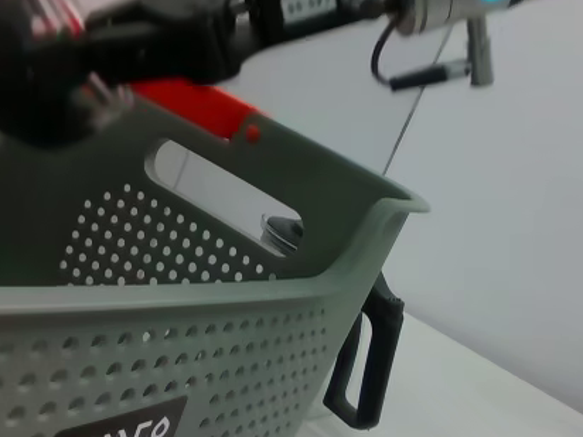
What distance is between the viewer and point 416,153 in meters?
0.969

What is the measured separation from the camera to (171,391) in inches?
11.17

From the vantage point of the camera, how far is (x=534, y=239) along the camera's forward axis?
0.912 meters

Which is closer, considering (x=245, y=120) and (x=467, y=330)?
(x=245, y=120)

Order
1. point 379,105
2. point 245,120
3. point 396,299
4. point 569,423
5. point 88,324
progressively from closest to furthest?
point 88,324, point 245,120, point 396,299, point 569,423, point 379,105

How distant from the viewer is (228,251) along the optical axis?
473 millimetres

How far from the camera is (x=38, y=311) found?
0.681 feet

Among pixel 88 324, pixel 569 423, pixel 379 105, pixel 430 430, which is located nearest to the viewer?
pixel 88 324

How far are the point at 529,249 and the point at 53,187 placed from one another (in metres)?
0.565

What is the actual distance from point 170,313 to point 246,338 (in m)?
0.059

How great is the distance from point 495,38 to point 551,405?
38.7 centimetres

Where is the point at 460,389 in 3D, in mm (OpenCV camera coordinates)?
(157, 159, 789)

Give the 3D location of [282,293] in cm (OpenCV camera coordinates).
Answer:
(-0.3, 2.6, 30.2)

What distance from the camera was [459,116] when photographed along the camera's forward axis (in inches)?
37.19

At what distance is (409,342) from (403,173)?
21.2 centimetres

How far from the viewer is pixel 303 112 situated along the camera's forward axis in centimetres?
99.4

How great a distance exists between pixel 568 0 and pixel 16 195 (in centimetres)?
61.4

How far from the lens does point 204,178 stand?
2.900 feet

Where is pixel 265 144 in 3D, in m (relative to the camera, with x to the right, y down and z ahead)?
(-0.014, -0.039, 0.462)

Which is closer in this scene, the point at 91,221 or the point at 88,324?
the point at 88,324

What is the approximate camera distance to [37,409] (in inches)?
9.23

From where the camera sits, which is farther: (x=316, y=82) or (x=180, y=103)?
(x=316, y=82)

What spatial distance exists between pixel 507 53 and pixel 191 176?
355 mm
